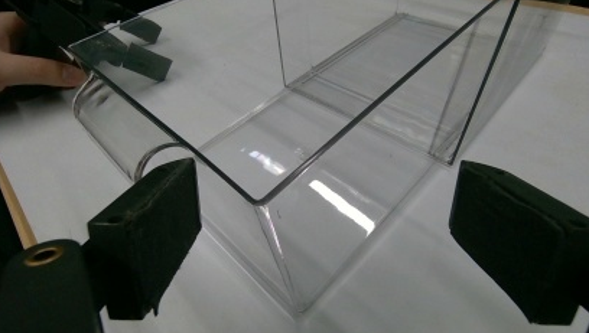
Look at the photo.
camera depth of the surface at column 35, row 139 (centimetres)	26.9
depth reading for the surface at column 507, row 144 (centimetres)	21.5
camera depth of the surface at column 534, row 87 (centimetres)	25.5
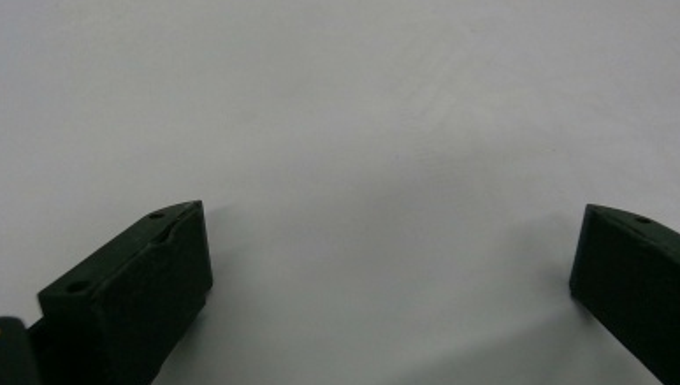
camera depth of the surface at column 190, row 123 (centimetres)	12.3
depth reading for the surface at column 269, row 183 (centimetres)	11.2
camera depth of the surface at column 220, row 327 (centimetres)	9.3
